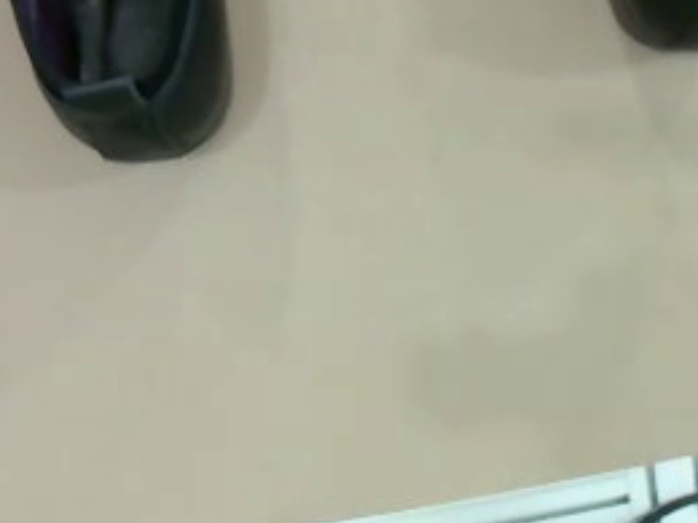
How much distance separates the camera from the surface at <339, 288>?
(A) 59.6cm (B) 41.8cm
(B)

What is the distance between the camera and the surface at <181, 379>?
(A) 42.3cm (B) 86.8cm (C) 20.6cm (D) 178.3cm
(A)

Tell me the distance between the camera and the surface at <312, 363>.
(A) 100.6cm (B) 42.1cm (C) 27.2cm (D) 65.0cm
(B)

